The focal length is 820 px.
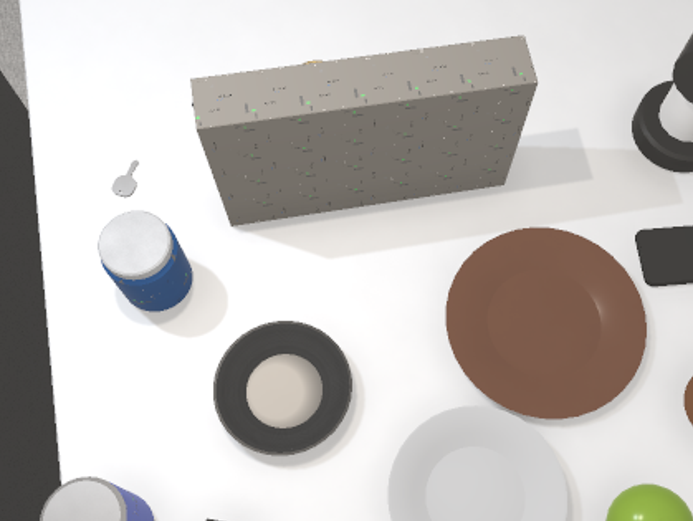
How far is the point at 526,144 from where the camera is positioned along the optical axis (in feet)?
3.220

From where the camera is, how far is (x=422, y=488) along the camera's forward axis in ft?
2.694

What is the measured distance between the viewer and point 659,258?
2.988 feet

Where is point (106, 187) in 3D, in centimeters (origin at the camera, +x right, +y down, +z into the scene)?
(-27.4, -8.3, 97.0)

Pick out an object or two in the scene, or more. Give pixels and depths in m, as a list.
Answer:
- box [364, 128]: 0.800 m
- jar [144, 260]: 0.819 m
- plate [546, 323]: 0.888 m

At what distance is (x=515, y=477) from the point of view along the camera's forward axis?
82.4cm

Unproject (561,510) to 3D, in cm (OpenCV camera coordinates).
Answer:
(21.3, 24.8, 79.4)

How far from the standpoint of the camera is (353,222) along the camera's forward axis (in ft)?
3.103

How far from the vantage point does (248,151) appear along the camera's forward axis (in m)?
0.806

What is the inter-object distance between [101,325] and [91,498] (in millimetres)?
230

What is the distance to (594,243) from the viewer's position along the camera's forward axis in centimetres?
91.2

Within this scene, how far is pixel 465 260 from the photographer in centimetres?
90.8

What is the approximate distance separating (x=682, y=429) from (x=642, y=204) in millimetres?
267
